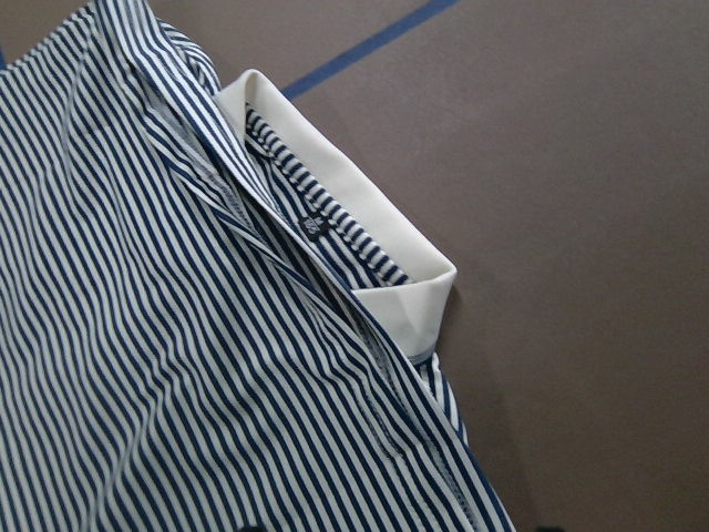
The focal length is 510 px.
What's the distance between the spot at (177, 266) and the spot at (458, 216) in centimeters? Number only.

15.3

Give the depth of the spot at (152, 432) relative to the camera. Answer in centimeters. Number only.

26.4

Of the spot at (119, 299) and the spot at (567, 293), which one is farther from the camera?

spot at (119, 299)

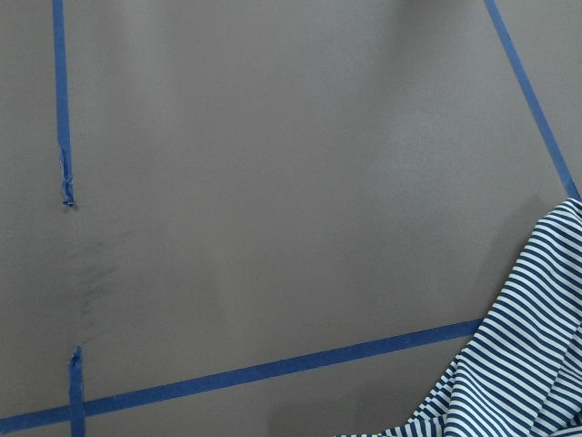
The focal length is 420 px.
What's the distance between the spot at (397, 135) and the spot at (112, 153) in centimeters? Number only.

23.6

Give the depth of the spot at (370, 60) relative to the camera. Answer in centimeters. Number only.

37.5

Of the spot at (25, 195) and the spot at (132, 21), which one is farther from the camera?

spot at (132, 21)

